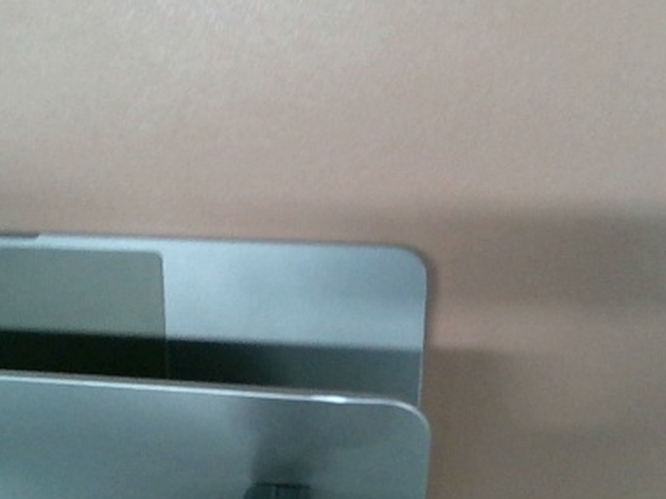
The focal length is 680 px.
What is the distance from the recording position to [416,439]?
15.6cm

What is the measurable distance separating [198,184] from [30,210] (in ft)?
0.19

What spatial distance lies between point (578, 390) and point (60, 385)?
15.9cm

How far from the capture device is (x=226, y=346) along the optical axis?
8.69 inches

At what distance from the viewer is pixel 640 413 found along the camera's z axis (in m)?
0.22

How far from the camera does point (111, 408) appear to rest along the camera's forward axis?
6.27 inches

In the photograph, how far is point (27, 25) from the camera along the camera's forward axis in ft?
0.71

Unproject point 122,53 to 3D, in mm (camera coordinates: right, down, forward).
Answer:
(-66, -61, 215)

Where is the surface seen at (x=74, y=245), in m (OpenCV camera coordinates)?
(-0.084, -0.001, 0.221)

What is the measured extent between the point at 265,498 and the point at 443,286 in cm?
9.7

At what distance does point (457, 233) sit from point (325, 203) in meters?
0.04

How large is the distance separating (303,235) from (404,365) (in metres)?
0.05

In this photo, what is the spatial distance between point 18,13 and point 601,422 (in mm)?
229

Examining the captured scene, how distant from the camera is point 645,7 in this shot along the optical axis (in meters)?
0.20

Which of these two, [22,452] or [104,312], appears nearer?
[22,452]

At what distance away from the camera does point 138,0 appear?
21.1 centimetres

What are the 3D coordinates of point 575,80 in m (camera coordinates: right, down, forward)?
(0.072, -0.050, 0.204)

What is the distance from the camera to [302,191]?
8.57 inches

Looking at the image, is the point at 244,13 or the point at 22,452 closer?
the point at 22,452

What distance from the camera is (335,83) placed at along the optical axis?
0.691 feet
